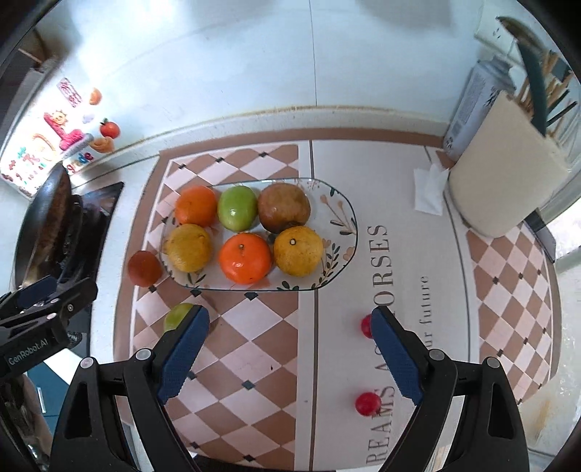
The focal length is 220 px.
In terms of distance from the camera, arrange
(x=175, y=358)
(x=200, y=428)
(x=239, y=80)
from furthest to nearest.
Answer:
(x=239, y=80), (x=200, y=428), (x=175, y=358)

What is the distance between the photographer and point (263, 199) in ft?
0.86

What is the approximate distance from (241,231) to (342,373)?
0.22m

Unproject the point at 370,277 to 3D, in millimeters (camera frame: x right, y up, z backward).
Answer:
(105, -40, -275)

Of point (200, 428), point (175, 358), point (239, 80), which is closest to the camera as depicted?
point (175, 358)

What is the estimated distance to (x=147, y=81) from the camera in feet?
0.83

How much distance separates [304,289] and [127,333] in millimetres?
302

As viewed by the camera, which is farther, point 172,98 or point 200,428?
point 172,98

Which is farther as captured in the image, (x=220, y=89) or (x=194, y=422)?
(x=220, y=89)

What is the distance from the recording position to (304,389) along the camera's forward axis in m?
0.23

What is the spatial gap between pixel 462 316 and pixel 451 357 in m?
0.06

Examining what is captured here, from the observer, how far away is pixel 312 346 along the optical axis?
0.831ft

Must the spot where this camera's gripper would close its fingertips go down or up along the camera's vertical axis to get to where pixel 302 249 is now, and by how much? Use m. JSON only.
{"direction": "up", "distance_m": 0.034}

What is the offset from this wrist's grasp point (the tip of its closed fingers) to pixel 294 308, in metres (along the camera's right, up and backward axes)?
(0.005, -0.040, -0.144)

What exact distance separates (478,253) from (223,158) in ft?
1.55

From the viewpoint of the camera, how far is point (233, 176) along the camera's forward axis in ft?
1.18

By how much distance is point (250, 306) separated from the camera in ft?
0.92

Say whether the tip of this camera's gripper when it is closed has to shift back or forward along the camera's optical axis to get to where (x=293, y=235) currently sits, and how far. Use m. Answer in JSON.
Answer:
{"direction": "forward", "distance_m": 0.110}

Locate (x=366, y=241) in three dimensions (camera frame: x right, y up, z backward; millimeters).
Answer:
(106, 6, -294)

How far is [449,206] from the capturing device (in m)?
0.30

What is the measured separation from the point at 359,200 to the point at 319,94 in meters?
0.20

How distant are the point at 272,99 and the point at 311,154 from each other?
0.406ft

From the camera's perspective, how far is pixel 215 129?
37.8cm

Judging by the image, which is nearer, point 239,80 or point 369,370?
point 369,370

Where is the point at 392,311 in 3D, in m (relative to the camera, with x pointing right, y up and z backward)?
(0.132, -0.083, -0.256)

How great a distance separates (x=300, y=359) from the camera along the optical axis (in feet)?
0.82

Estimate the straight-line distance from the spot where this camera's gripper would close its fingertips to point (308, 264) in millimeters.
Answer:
114
